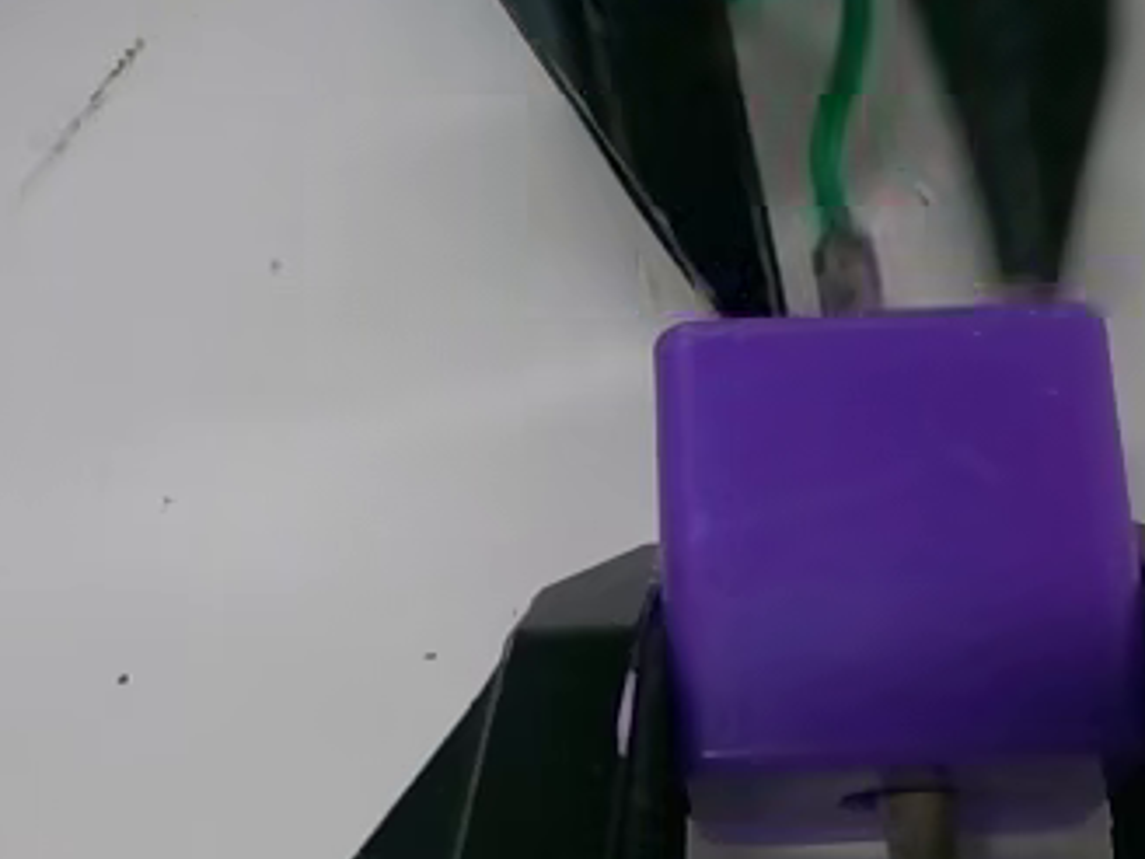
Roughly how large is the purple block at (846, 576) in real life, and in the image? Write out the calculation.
Real span ~ 2.8 cm
Edges: (661, 586), (1135, 561)
Apparent span = sqrt((1135 - 661)**2 + (586 - 561)**2) = 475 px
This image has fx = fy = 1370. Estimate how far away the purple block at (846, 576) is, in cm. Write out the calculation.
Distance = focal length * real span / apparent span = 1370 * 2.8 / 475 = 8.1 cm
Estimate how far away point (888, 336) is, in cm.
8.5
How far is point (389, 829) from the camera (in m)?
0.067
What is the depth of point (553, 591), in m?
0.087
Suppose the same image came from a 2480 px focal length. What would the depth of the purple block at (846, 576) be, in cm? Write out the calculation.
Distance = focal length * real span / apparent span = 2480 * 2.8 / 475 = 14.6 cm
